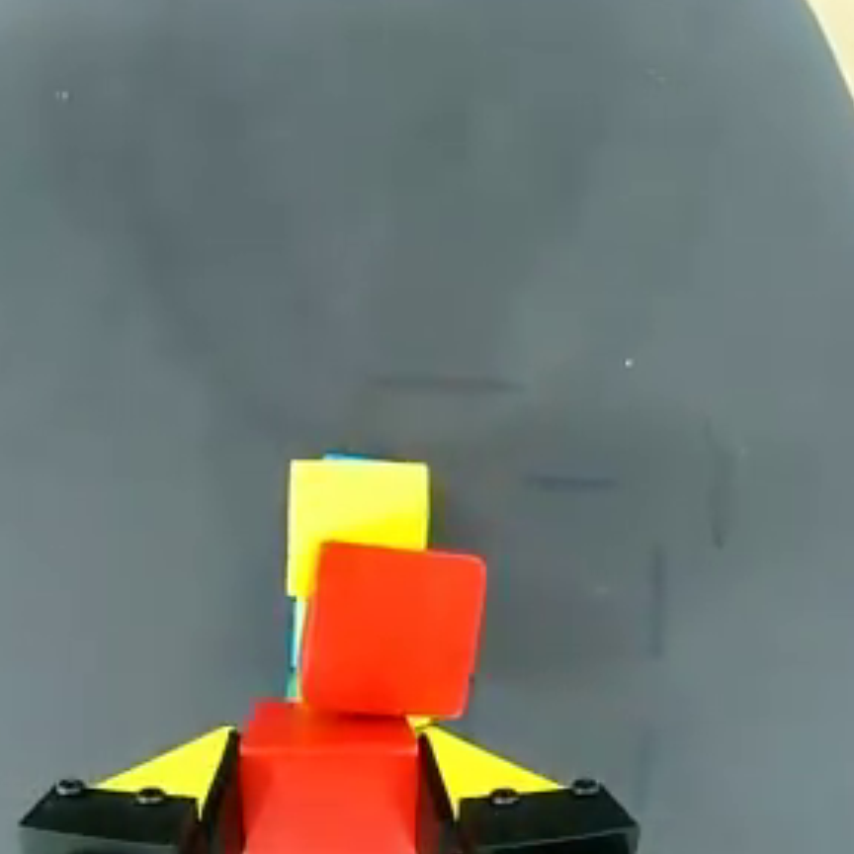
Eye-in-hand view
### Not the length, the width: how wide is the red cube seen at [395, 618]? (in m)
About 0.029 m.

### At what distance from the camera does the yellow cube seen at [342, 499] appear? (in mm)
About 135 mm.

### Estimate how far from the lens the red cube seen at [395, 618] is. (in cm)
About 10.6 cm.

